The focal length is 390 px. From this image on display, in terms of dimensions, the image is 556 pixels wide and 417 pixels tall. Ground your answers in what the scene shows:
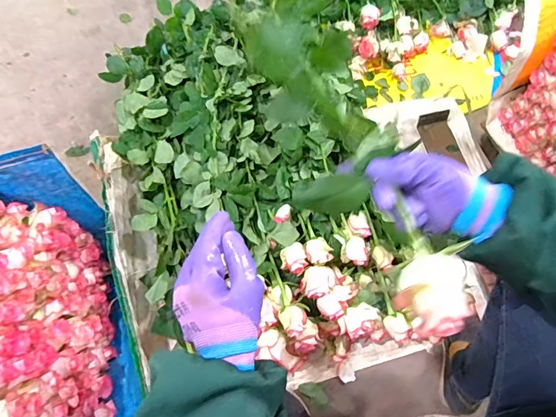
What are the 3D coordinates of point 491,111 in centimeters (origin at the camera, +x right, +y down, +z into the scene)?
(52.4, -23.7, 86.5)

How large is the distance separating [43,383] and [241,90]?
622 millimetres

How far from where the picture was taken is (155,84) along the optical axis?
1.007m

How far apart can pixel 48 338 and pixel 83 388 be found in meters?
0.105

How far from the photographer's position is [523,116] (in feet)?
2.635

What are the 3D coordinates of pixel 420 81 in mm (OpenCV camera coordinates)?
(430, -379, 1086)

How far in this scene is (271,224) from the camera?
760 mm

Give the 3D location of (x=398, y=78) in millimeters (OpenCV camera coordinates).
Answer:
(364, -385, 1095)

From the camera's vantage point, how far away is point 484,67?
1.095 meters

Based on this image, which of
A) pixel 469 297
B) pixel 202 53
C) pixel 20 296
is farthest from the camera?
pixel 202 53

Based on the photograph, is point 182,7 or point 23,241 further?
point 182,7

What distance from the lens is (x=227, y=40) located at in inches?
38.92

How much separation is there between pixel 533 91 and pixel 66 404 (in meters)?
1.016

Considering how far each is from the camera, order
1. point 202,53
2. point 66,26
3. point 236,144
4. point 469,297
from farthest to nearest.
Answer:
point 66,26 > point 202,53 > point 236,144 > point 469,297

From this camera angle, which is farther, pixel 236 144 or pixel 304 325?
pixel 236 144

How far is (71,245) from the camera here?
76.0cm

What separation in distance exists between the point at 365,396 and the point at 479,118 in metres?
0.764

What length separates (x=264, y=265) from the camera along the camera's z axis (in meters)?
0.704

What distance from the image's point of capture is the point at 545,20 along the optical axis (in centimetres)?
66.9

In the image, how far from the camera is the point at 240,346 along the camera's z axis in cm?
35.8

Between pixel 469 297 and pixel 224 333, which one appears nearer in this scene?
pixel 224 333

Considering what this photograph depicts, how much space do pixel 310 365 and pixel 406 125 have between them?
659 millimetres

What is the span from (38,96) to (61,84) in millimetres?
70
